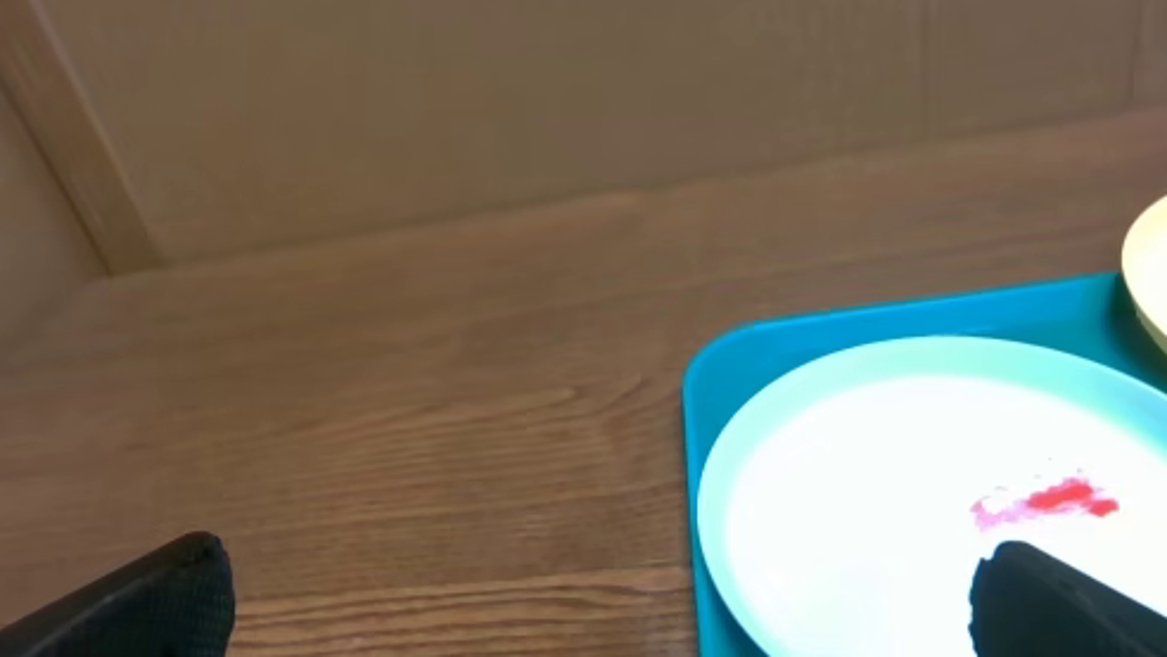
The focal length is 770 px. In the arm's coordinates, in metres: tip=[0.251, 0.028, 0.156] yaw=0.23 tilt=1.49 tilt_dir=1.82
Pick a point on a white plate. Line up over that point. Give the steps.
White plate: pixel (959, 515)
Going straight down, the gripper lands: below the picture
Gap right in the picture ≈ 0.104 m
Gap up in the picture ≈ 0.139 m
Picture right, in the arm's axes = (cos(yaw), sin(yaw)) = (cos(0.23), sin(0.23)) = (0.974, 0.228)
Picture up, in the arm's axes = (-sin(yaw), cos(yaw)) = (-0.228, 0.974)
Move = gap right × picture right + gap up × picture up = 0.104 × (0.974, 0.228) + 0.139 × (-0.228, 0.974) = (0.070, 0.159) m
New position = tip + move = (0.251, 0.028) + (0.070, 0.159) = (0.321, 0.187) m
Distance to move = √(0.070² + 0.159²) = 0.174 m
Lined up to begin with (within 0.02 m)? 0.174 ≥ 0.02, so no
